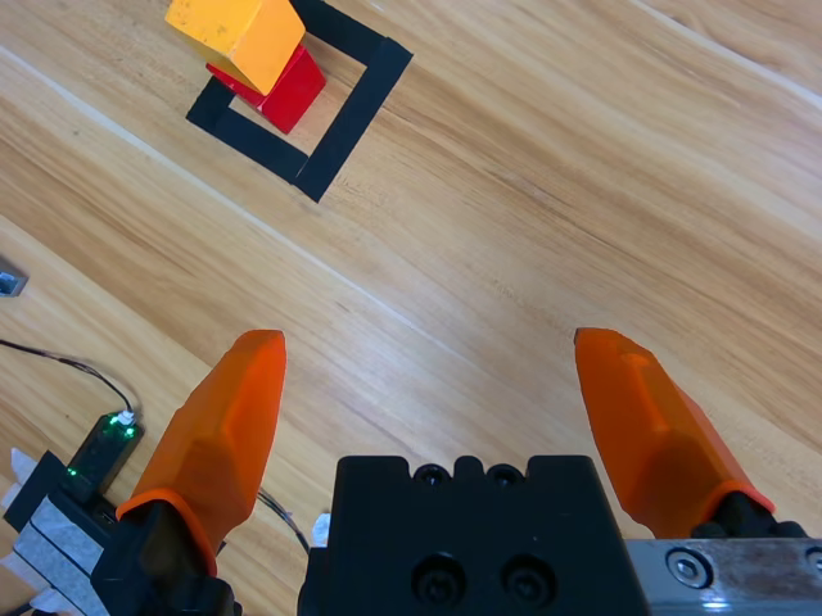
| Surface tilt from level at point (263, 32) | 84° |
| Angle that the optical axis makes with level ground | 83° |
